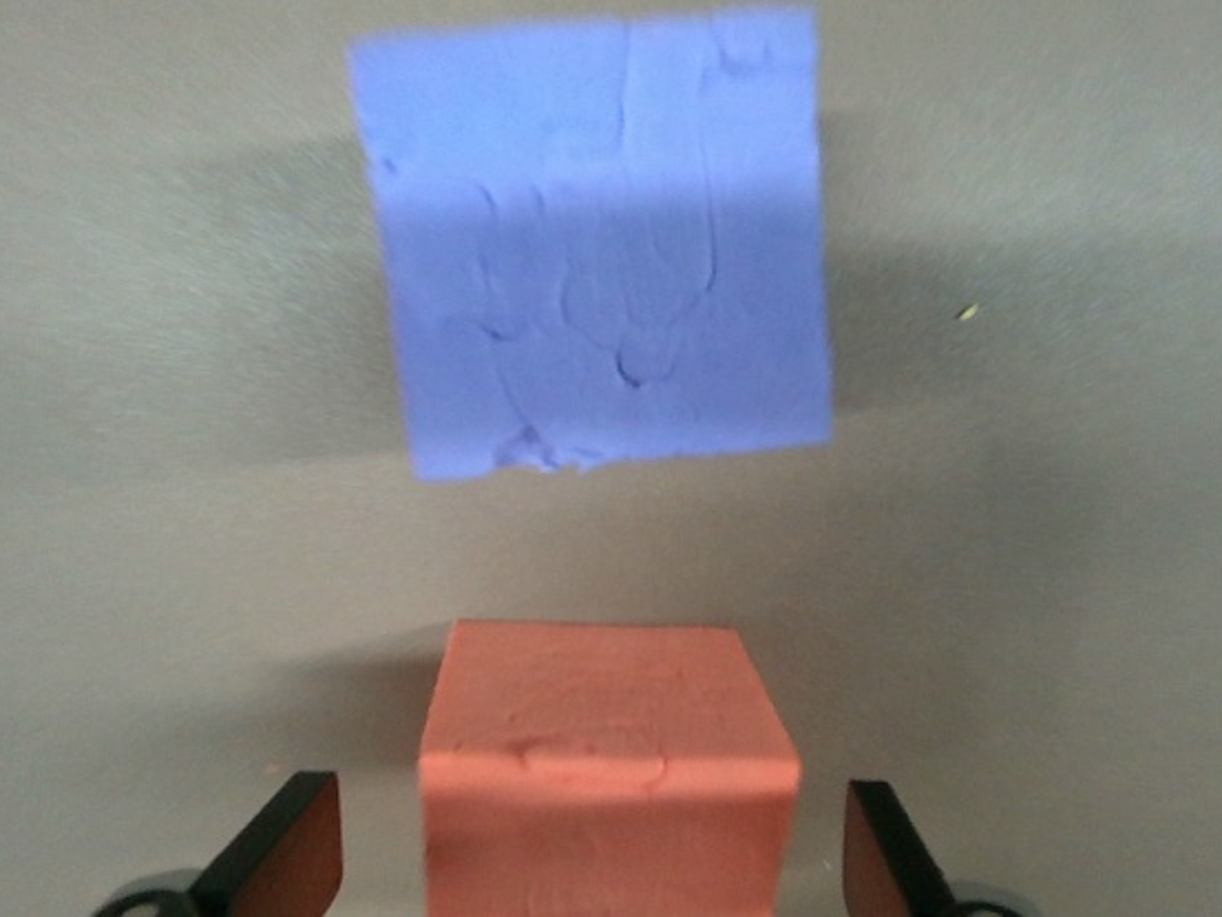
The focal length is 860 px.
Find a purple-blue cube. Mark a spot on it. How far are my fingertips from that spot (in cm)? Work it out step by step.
Where the fingertips would meet: pixel (594, 828), depth ≈ 16.4 cm
Purple-blue cube: pixel (597, 241), depth ≈ 11.6 cm
Forward = object depth - fingertip depth = 11.6 - 16.4 = -4.8 cm
Right of the fingertips ≈ 0.4 cm
Down from the fingertips ≈ -9.8 cm
Total distance = √(forward² + right² + down²) = √((-4.8)² + 0.4² + (-9.8)²) = 10.9 cm
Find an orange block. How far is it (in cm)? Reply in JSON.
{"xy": [597, 818], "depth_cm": 13.8}
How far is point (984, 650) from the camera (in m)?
0.203
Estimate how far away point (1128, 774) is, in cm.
21.5
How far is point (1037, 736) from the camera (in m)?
0.210
